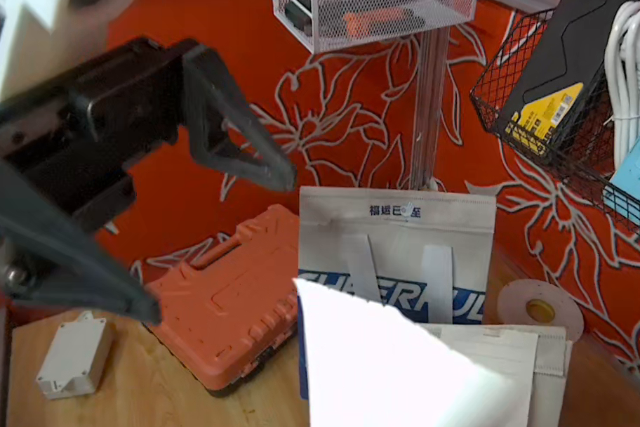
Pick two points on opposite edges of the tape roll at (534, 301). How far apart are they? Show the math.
Real span ≈ 12.2 cm
Opposite edges: (498, 296), (582, 316)
Span in pixels = √((582 - 498)² + (316 - 296)²) = 86 px
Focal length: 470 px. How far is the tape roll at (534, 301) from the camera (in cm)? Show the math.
Distance from the camera = focal length · real span / span in pixels = 470 · 12.2 / 86 = 66.7 cm
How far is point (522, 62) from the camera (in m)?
0.681
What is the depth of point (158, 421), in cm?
56.1
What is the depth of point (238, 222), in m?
0.826
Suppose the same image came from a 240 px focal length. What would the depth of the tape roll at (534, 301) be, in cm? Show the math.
Distance from the camera = focal length · real span / span in pixels = 240 · 12.2 / 86 = 34.0 cm
